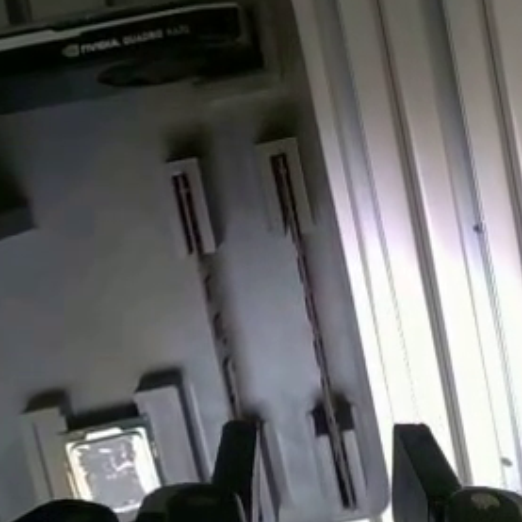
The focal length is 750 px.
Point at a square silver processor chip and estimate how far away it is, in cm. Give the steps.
Position in the image: (114, 468)
Endpoints: (71, 479), (155, 463)
Size in pixels = sqrt((155 - 71)^2 + (479 - 463)^2) = 86 px
Physical size: about 3.4 cm
Distance = focal length * physical size / size in pixels = 750 * 3.4 / 86 = 29.7 cm
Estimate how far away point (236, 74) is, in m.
0.271
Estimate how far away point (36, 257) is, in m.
0.290
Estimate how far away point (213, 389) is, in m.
0.294
